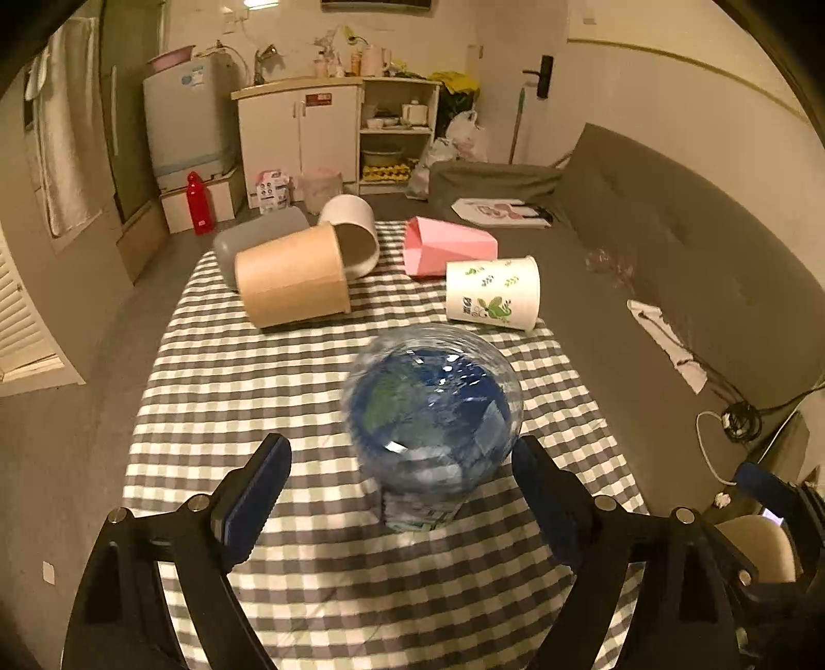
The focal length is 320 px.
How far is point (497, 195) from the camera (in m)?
1.076
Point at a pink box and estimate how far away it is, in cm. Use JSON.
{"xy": [433, 243], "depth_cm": 30.3}
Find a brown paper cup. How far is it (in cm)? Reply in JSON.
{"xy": [290, 278], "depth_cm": 23.6}
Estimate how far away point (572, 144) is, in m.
1.027
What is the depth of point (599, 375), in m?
0.540
